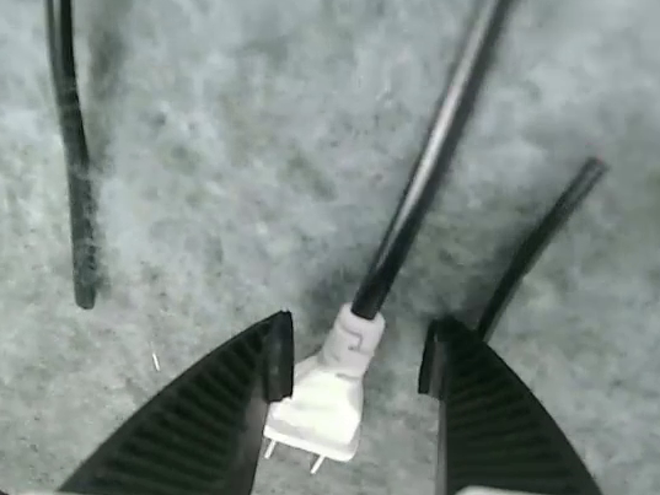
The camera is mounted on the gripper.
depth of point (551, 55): 9 cm.
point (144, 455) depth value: 9 cm.
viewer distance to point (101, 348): 15 cm.
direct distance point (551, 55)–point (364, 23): 3 cm.
